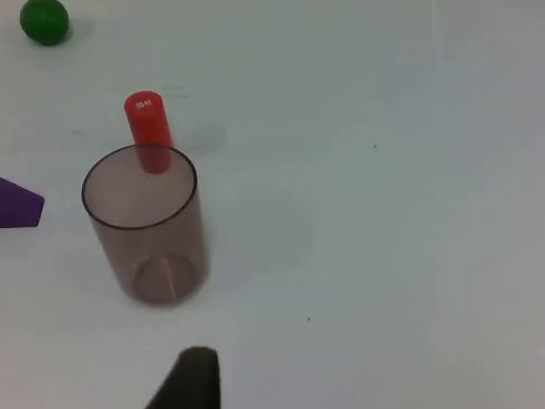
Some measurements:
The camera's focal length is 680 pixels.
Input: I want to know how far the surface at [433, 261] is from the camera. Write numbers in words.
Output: forty-seven centimetres
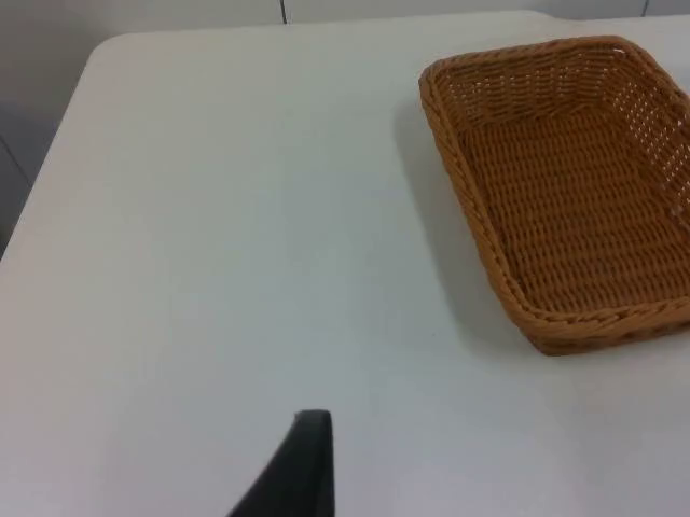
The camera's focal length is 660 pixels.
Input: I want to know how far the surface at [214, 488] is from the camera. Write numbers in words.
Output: forty centimetres
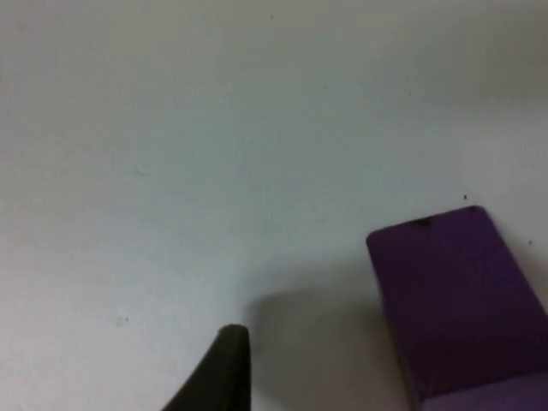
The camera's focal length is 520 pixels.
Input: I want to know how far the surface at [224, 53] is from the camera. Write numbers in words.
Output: thirteen centimetres
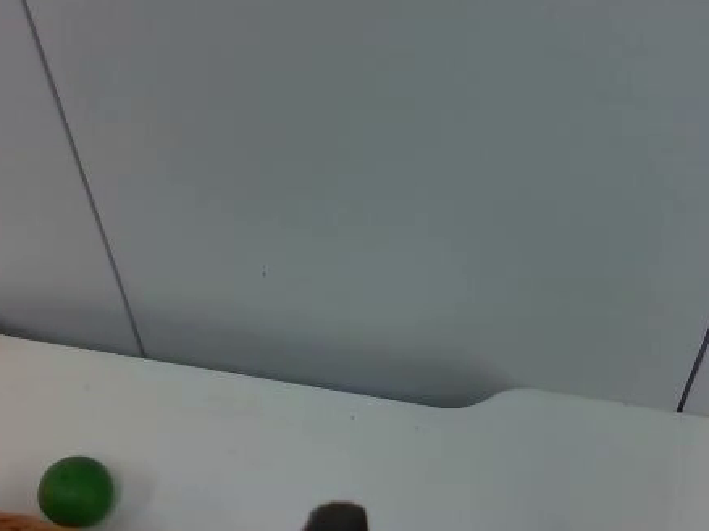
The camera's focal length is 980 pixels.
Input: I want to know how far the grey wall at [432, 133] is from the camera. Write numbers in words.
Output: fifty-four centimetres
